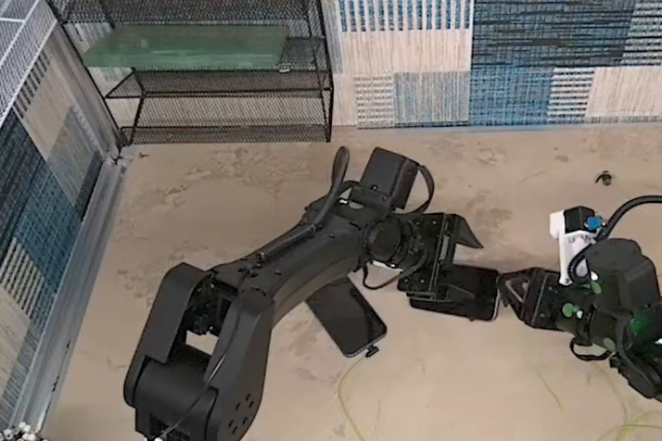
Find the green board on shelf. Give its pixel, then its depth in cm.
(118, 49), 104.1 cm
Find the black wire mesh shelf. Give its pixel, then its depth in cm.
(203, 34), 109.3 cm
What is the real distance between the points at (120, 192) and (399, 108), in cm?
49.3
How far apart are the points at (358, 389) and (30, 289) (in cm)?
50.4
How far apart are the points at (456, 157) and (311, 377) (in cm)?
45.7
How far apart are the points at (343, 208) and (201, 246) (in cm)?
44.0
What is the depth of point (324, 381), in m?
0.952
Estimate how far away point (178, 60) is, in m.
0.974
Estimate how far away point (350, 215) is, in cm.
73.0
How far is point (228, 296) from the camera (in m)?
0.566
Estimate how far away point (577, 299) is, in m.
0.785
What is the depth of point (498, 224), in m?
1.107
